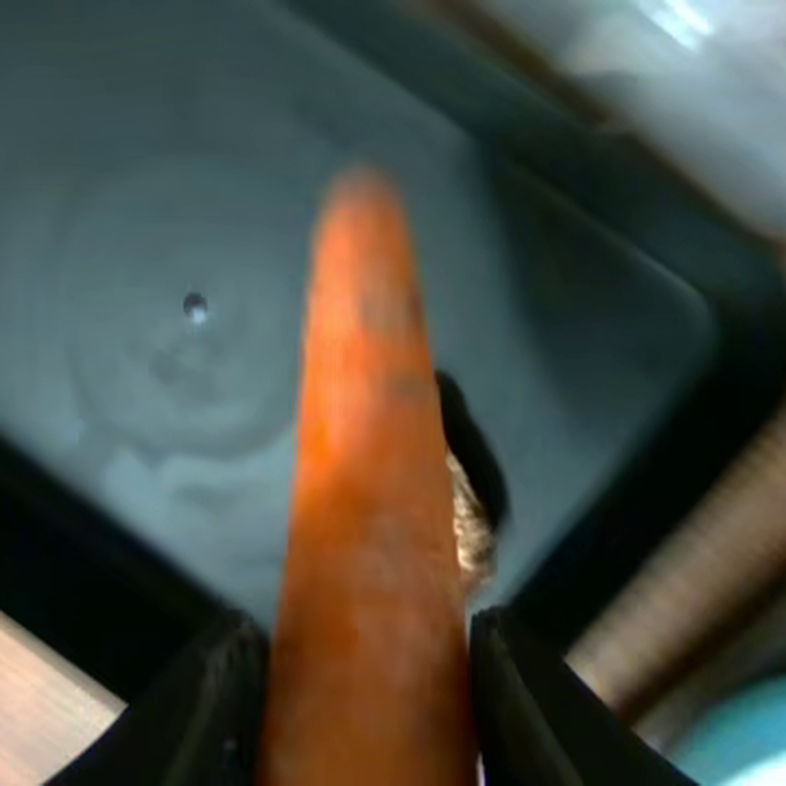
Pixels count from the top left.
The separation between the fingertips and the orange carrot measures 1.9 cm.
